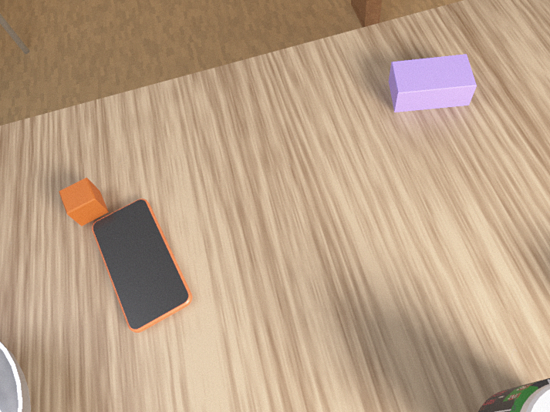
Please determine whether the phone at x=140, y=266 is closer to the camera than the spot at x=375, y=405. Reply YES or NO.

NO.

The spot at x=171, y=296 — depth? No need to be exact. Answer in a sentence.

In this image, the depth of the spot at x=171, y=296 is roughly 453 millimeters.

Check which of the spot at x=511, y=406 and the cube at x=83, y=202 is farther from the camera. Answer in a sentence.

Measured from the camera, the farther of the spot at x=511, y=406 and the cube at x=83, y=202 is the cube at x=83, y=202.

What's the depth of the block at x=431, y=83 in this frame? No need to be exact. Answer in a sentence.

The distance from the camera to the block at x=431, y=83 is 505 millimeters.

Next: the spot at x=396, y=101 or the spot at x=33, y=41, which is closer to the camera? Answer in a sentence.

Looking at the spot at x=396, y=101 and the spot at x=33, y=41, the camera sits closer to the spot at x=396, y=101.

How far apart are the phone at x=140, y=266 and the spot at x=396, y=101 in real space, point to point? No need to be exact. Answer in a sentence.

The distance from the phone at x=140, y=266 to the spot at x=396, y=101 is 344 millimeters.

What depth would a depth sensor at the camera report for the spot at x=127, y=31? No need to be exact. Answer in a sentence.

Judging by eye, the spot at x=127, y=31 is 2078 millimeters from the camera.

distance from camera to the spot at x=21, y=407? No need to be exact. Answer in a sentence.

The range from the camera to the spot at x=21, y=407 is 364 millimeters.

